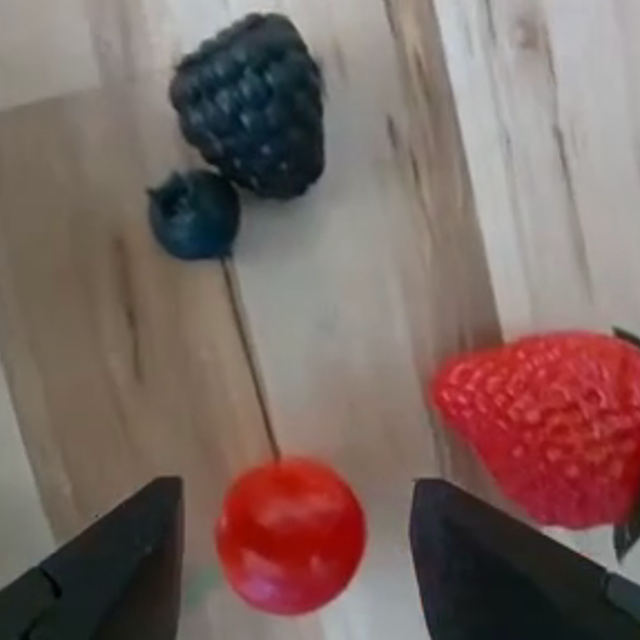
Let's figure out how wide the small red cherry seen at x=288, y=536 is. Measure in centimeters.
Roughly 2.3 cm
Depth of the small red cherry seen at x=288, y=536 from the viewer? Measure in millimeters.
Roughly 111 mm
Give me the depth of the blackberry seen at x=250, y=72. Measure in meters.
Roughly 0.101 m
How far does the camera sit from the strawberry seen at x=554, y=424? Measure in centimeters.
Roughly 10.6 cm
